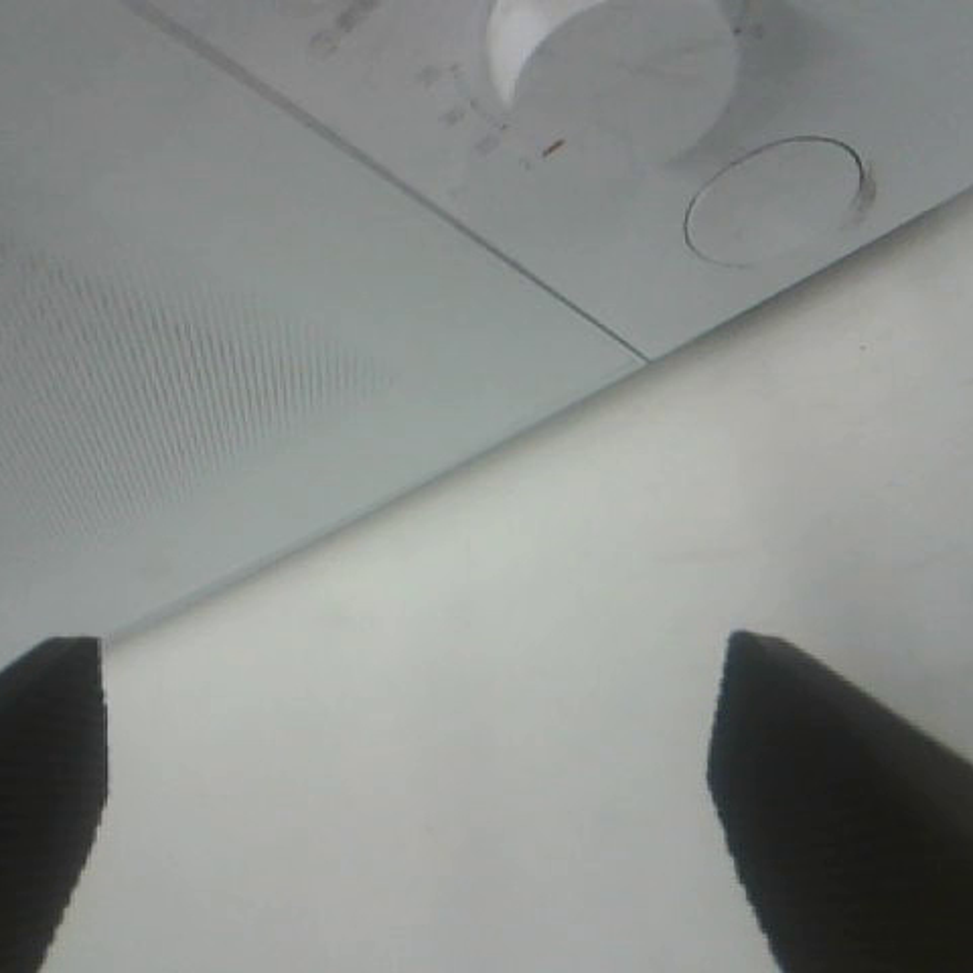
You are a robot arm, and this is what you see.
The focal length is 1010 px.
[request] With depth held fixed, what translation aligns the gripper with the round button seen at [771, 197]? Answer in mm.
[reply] Right by 72 mm; up by 47 mm.
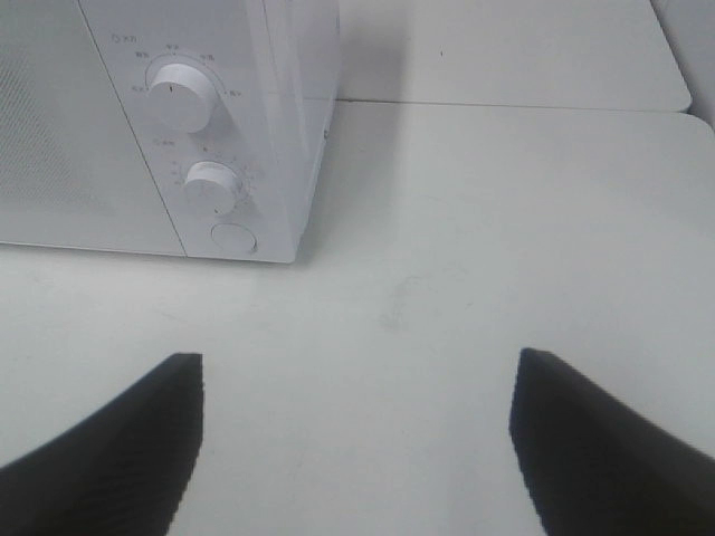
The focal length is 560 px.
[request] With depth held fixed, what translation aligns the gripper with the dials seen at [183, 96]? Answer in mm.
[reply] Left by 93 mm; up by 39 mm.
